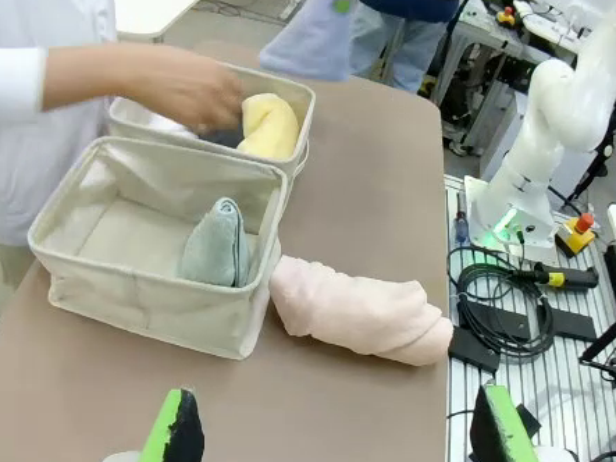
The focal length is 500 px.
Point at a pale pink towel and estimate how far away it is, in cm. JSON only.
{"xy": [384, 319], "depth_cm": 60.1}
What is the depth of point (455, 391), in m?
0.83
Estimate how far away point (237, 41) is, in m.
3.04
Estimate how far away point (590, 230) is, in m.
1.12
